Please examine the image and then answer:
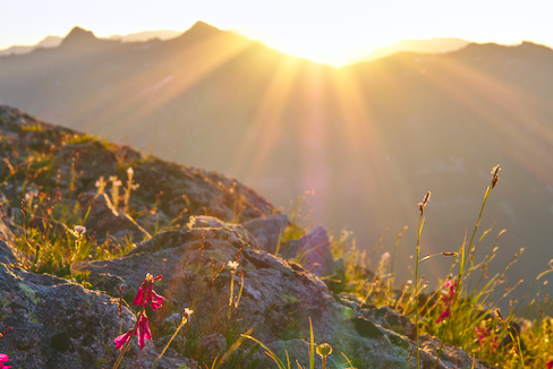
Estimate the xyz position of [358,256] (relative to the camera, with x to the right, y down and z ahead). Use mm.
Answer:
(1275, 1106, 7038)

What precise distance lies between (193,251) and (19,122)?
853cm

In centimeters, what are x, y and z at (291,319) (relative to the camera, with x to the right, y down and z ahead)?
(12, 97, 334)

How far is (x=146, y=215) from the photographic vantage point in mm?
7586

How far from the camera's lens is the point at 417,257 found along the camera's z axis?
7.59ft

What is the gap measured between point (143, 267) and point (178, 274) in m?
0.32

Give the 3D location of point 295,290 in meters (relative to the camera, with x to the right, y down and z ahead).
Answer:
(0.15, 0.81, 3.55)

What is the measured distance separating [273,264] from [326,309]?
0.55m

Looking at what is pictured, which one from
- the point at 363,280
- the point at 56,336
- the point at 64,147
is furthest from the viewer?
the point at 64,147

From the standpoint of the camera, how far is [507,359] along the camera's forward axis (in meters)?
4.47

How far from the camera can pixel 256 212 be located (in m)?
8.95

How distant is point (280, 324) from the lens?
330 centimetres

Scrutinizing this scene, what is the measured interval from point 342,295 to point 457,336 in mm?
1308

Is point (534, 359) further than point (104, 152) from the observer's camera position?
No

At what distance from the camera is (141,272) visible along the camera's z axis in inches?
136

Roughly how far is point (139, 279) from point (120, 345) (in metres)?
1.17

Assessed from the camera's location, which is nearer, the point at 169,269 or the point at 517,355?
the point at 169,269

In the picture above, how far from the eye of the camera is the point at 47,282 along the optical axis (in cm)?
281

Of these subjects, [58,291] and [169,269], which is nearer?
[58,291]

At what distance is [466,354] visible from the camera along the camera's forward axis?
13.0 ft

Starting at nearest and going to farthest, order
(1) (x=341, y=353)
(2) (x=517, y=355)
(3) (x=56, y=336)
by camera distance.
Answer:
(3) (x=56, y=336)
(1) (x=341, y=353)
(2) (x=517, y=355)

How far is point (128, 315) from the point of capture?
8.87 ft

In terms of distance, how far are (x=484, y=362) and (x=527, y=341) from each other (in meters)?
1.40
